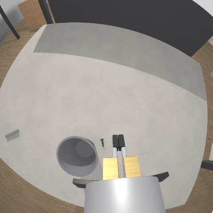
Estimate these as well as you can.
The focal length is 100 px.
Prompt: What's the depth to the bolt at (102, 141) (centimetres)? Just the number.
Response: 20.7

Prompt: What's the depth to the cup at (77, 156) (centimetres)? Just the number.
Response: 18.8

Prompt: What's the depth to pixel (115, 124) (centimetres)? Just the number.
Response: 22.1

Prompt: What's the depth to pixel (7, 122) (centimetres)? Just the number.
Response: 20.7

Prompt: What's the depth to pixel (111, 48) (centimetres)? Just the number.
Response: 27.4

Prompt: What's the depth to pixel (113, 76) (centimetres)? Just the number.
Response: 24.9

